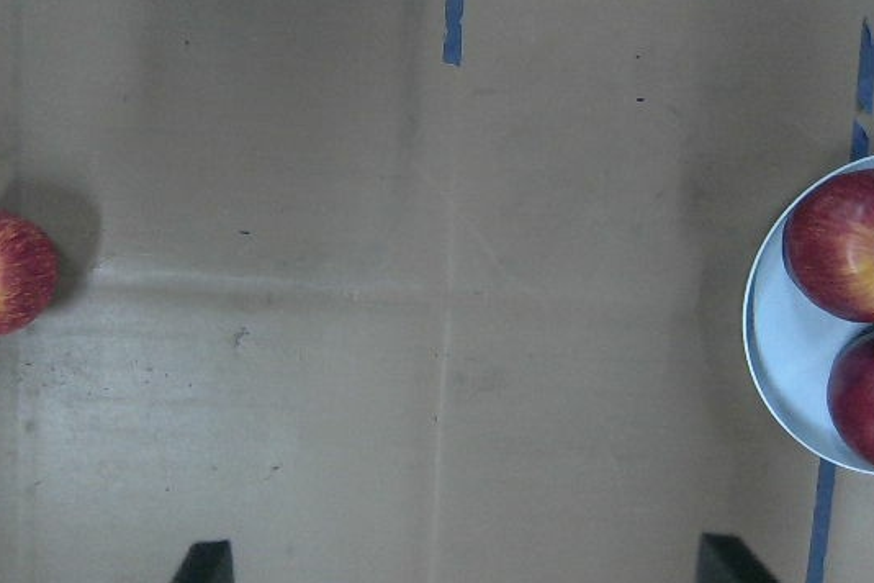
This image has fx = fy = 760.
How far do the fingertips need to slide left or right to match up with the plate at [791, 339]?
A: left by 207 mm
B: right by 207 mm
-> B
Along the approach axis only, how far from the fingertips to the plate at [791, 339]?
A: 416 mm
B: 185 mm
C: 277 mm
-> C
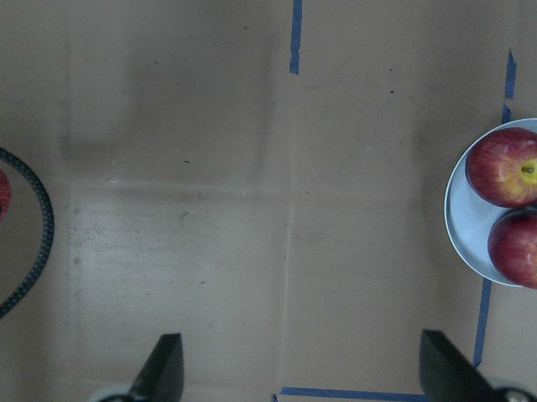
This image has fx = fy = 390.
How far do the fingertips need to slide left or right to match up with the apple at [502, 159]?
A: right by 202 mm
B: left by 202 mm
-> A
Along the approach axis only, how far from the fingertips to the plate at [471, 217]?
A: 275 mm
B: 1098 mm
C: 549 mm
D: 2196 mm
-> A
